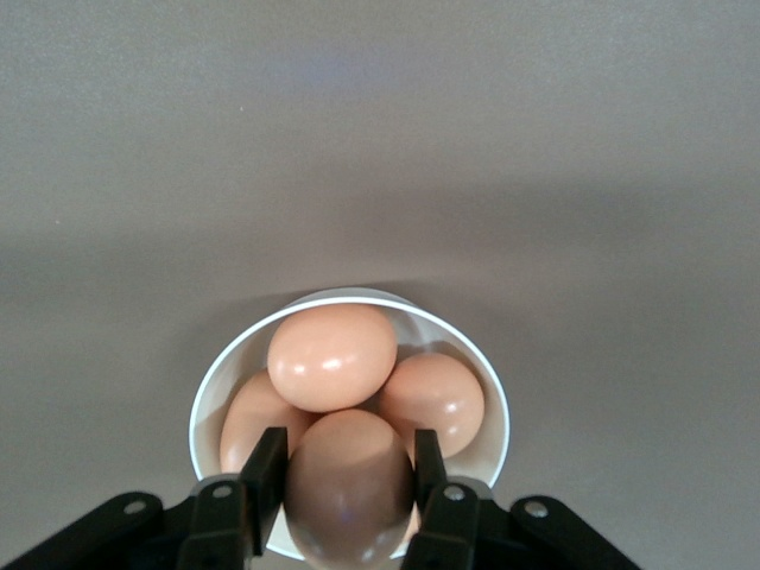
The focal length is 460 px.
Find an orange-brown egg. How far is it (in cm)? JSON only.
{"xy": [330, 356], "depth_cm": 15.4}
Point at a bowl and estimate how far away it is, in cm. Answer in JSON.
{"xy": [423, 331], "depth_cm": 18.9}
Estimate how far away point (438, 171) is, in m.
0.184
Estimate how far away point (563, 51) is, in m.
0.172
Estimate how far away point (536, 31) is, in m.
0.170
